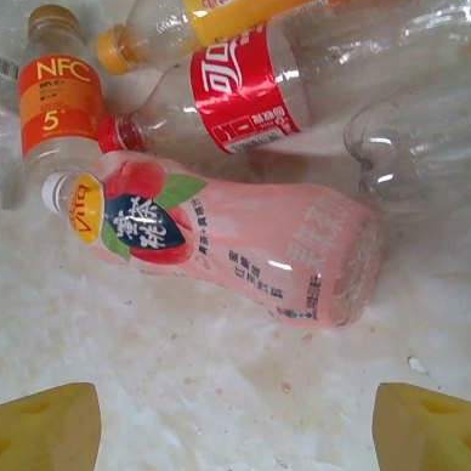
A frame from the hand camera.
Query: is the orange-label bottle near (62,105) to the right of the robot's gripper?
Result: no
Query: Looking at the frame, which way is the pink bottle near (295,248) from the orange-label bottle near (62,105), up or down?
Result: down
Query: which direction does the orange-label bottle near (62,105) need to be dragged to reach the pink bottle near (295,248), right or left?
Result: right
